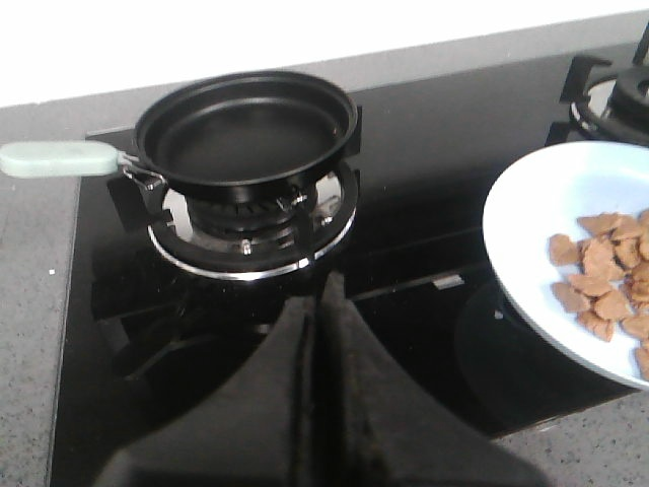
### Could you tell me how far apart the spot at (x=213, y=337) and the spot at (x=47, y=51) really are? I need it in mm. A rough figure will do.
Approx. 422 millimeters

### Please give distance of the spot at (x=281, y=308) from the spot at (x=246, y=406). I need it in mm. A rough figure will do.
Approx. 299 millimeters

### what is distance of the spot at (x=246, y=406) to the camera
I need it in mm. A rough figure will do.
Approx. 71 millimeters

### Looking at this photo, what's the depth of the spot at (x=47, y=51)? I need it in mm. A rough figure will do.
Approx. 560 millimeters

